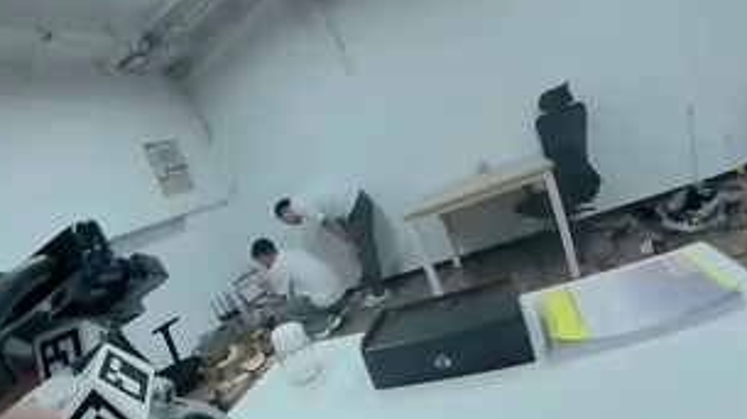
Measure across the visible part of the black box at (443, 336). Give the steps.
Physical span ≈ 23.2 cm
Opposite edges: (364, 354), (522, 320)
Apparent span = √((522 - 364)² + (354 - 320)²) = 162 px
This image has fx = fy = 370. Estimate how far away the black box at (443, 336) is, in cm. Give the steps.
Distance = focal length × physical span / apparent span = 370 × 23.2 / 162 = 53.0 cm
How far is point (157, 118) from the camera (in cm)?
331.6
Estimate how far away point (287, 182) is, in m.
3.642
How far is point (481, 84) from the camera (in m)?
2.746
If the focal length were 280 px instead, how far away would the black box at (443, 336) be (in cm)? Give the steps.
Distance = focal length × physical span / apparent span = 280 × 23.2 / 162 = 40.1 cm
